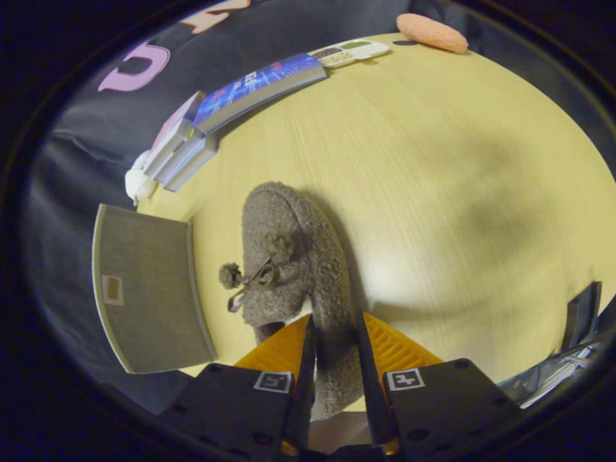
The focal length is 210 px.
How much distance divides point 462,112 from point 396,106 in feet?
0.26

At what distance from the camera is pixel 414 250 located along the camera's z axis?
0.16m

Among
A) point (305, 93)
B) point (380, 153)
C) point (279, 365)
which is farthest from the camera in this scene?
point (305, 93)

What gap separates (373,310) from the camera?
166 millimetres

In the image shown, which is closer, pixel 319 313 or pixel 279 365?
pixel 279 365

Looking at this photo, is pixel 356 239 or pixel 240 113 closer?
pixel 356 239

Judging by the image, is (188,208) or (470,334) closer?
(470,334)

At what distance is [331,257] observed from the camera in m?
0.15

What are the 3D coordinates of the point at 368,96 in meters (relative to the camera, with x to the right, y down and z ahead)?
(0.071, -0.208, 0.217)

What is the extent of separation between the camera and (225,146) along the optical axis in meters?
0.35

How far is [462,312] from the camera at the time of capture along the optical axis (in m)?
0.13

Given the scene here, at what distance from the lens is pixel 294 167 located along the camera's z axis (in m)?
0.24

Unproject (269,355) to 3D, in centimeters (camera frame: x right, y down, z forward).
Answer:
(-2.3, 7.2, 8.9)

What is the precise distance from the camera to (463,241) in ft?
0.45

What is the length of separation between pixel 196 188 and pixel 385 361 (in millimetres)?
421

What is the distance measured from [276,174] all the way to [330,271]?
0.17m

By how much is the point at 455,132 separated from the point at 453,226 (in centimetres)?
11.9

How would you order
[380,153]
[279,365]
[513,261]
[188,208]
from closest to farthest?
[279,365]
[513,261]
[380,153]
[188,208]

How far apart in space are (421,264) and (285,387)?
0.15m

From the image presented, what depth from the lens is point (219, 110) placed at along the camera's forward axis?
0.30 meters

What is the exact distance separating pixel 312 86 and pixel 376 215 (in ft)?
0.94

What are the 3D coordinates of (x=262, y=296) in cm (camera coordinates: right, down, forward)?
(-3.6, 5.6, 15.3)

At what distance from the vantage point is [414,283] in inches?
6.04
